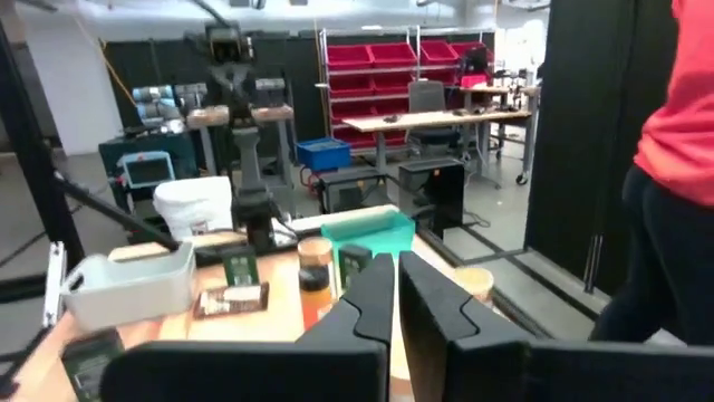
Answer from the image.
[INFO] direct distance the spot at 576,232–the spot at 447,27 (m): 3.59
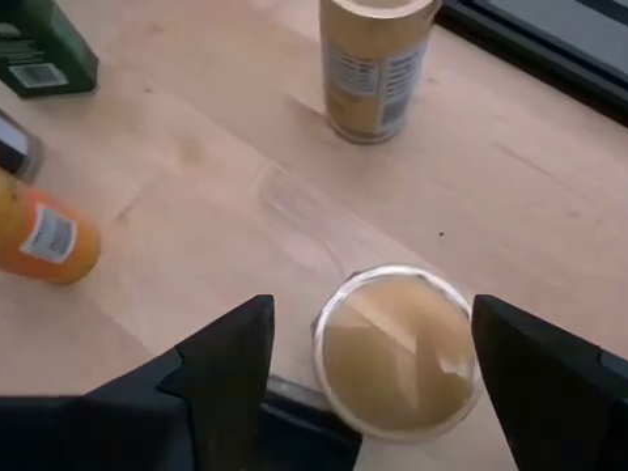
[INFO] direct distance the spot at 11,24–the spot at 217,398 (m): 0.29
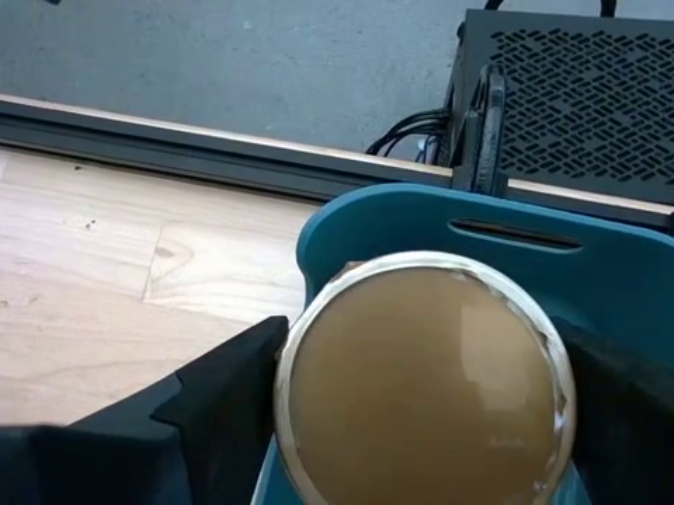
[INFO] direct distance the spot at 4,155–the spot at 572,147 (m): 0.51
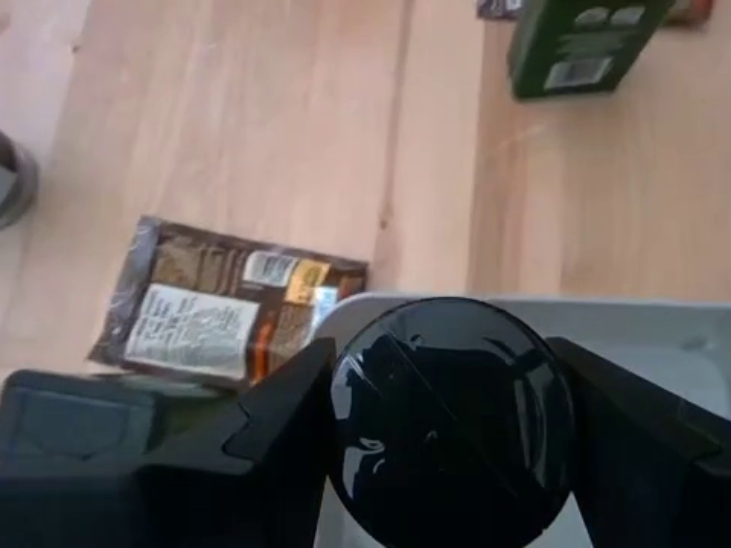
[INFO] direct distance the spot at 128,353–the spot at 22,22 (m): 0.21
